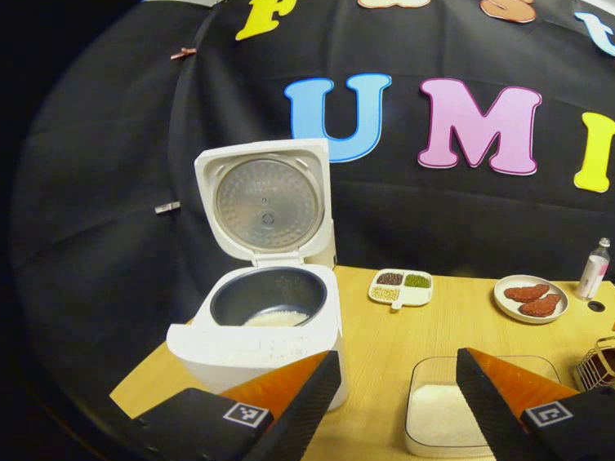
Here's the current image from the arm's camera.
Please estimate how far the spot at (x=299, y=232) lies from the spot at (x=318, y=285). Report lengths in centimetres. No need to be exact. Number only. -> 12
Which is the more faraway one, the spot at (x=345, y=159) or the spot at (x=299, y=232)? -> spot at (x=345, y=159)
Work out whether the spot at (x=414, y=74) or the spot at (x=318, y=285) is the more distant one. -> spot at (x=414, y=74)
How much is the distance from the spot at (x=548, y=125) to the spot at (x=345, y=159) (centimetres)? No need to be exact. Number only. -> 60
Which lies at the greater depth: the spot at (x=496, y=93) or the spot at (x=406, y=73)? -> spot at (x=406, y=73)
distance camera the spot at (x=548, y=125)
Report lengths in centimetres. No need to be exact. Number only. -> 42
Judging from the image, how far is the spot at (x=496, y=93) from the spot at (x=406, y=73) (centimetres)? No need to be exact. Number only. -> 26
